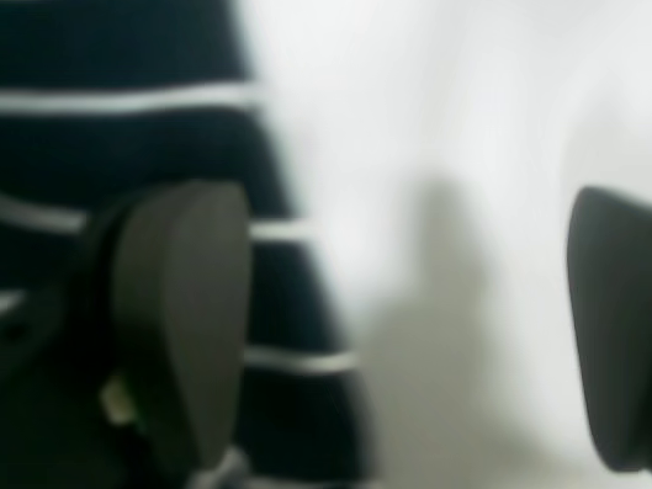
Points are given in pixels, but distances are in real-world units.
Query: Next, the distance between pixel (215,160) and pixel (78,83).
Result: The distance separating pixel (215,160) and pixel (78,83) is roughly 3.2 cm.
Query: Please estimate how far pixel (435,141) lies from pixel (169,159).
Result: The direct distance between pixel (435,141) and pixel (169,159) works out to 5.9 cm.
Query: Estimate the distance that separates pixel (521,43) and pixel (552,297).
Result: Pixel (521,43) and pixel (552,297) are 6.0 cm apart.
